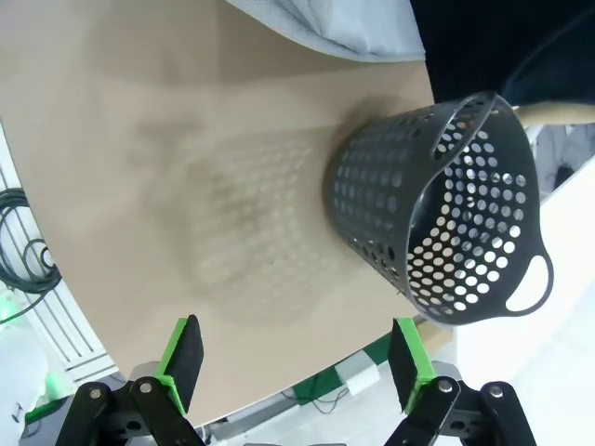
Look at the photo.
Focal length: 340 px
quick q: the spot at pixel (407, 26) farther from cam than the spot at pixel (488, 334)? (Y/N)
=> N
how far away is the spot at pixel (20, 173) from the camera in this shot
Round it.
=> around 29 centimetres
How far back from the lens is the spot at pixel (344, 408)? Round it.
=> around 150 centimetres
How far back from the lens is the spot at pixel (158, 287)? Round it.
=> around 39 centimetres
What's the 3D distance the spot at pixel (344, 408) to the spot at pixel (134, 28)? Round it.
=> around 168 centimetres
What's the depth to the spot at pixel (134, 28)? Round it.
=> around 30 centimetres
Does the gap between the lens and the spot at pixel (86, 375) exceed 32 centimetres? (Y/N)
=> Y
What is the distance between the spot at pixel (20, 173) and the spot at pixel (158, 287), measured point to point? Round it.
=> around 22 centimetres
